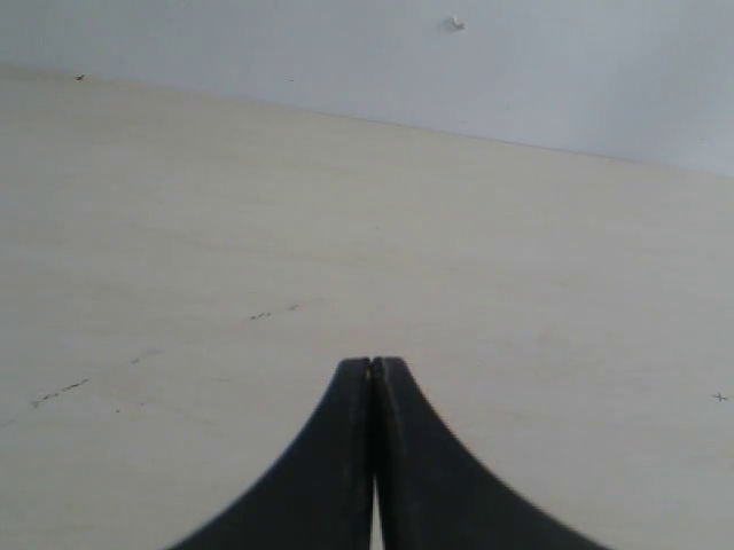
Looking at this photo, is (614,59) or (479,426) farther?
(614,59)

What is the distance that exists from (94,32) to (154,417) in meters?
0.49

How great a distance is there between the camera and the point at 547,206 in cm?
57.9

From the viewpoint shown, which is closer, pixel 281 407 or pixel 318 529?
pixel 318 529

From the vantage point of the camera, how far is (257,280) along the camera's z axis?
16.20 inches

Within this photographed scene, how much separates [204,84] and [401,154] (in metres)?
0.24

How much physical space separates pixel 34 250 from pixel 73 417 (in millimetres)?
153

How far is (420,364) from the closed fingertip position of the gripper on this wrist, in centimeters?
25.7

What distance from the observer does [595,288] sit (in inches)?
18.73

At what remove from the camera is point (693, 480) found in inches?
13.14

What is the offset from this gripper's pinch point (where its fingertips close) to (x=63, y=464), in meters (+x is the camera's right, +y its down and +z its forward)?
(-0.148, 0.073, 0.158)

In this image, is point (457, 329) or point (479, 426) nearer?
point (479, 426)

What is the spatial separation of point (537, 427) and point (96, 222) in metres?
0.35

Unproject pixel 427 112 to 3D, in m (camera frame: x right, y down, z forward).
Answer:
(0.074, -0.164, 0.676)

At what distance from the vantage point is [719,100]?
2.186 feet

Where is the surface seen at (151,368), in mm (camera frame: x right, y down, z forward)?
(-125, 70, 333)

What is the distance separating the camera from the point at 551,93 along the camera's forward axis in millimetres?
660

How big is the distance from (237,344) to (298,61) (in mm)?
389

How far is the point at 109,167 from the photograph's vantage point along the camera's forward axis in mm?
501

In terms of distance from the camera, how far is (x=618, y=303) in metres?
0.47

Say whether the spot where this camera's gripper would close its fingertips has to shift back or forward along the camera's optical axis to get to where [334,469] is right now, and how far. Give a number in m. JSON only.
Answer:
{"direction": "back", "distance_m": 0.044}

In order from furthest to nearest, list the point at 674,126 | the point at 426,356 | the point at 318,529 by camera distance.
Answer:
the point at 674,126 > the point at 426,356 > the point at 318,529

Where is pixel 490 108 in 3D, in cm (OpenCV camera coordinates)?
(14.8, -16.8, 67.1)

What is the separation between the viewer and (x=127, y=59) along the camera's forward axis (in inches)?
25.11

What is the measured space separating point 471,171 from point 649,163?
0.862ft

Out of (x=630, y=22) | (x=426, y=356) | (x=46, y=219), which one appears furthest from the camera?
(x=630, y=22)

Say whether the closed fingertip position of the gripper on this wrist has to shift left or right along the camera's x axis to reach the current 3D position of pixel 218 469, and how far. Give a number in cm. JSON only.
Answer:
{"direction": "left", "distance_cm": 7.6}
